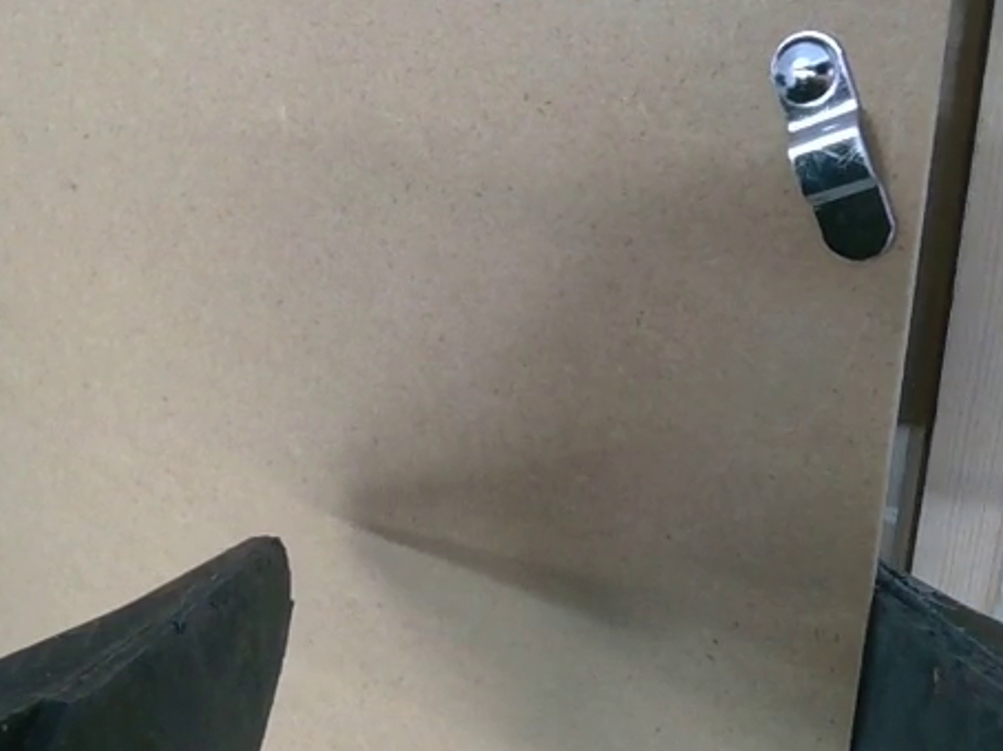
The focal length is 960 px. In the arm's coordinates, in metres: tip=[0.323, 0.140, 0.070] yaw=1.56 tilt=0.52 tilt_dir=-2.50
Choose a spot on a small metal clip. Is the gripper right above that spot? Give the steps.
Small metal clip: pixel (829, 153)
Going straight down, the gripper lands at: (544, 562)
Offset right in the picture ≈ 0.036 m
Offset up in the picture ≈ 0.066 m
Picture right, in the arm's axes = (cos(yaw), sin(yaw)) = (cos(1.56), sin(1.56)) = (0.011, 1.000)
Picture up, in the arm's axes = (-sin(yaw), cos(yaw)) = (-1.000, 0.011)
Move = offset right × picture right + offset up × picture up = 0.036 × (0.011, 1.000) + 0.066 × (-1.000, 0.011) = (-0.066, 0.037) m
New position = tip + move = (0.323, 0.140) + (-0.066, 0.037) = (0.257, 0.177) m
Length of the move = √((-0.066)² + 0.037²) = 0.076 m
Lined up (within 0.02 m)? 0.076 ≥ 0.02, so no
